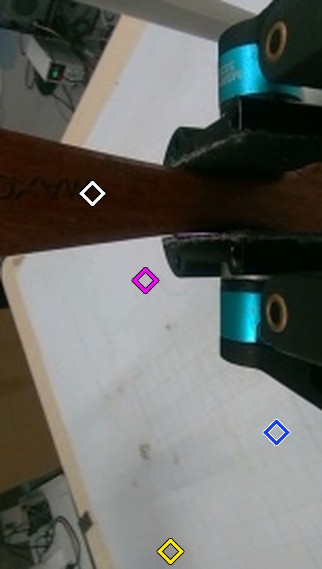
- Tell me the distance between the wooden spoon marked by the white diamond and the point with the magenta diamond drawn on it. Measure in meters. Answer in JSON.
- {"result_m": 0.406}
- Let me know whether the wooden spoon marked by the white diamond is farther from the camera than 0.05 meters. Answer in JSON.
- {"result": true}
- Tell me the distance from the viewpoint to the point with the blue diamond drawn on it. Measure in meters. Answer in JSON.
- {"result_m": 0.369}
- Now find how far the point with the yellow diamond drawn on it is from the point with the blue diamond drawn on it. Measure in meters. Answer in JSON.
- {"result_m": 0.231}
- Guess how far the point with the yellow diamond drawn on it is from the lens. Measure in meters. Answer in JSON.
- {"result_m": 0.507}
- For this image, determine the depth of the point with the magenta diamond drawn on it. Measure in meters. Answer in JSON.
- {"result_m": 0.481}
